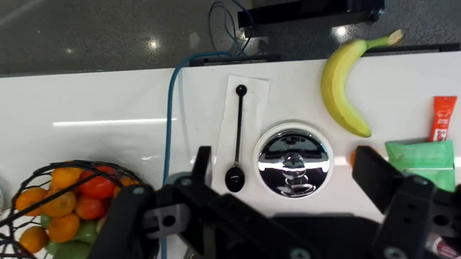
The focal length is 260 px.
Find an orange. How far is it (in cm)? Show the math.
Pixel: (63, 227)
Edges: (61, 216), (68, 240)
Span in the image = √((68 - 61)² + (240 - 216)²) = 25 px
True span ≈ 4.7 cm
Depth = focal length · true span / span in the image = 260 · 4.7 / 25 = 48.9 cm
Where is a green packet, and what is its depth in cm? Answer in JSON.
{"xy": [425, 159], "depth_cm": 44.7}
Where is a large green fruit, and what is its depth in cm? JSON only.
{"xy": [87, 235], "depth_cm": 52.6}
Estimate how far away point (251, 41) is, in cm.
126.4
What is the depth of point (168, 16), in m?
1.329
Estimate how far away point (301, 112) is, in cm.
48.9
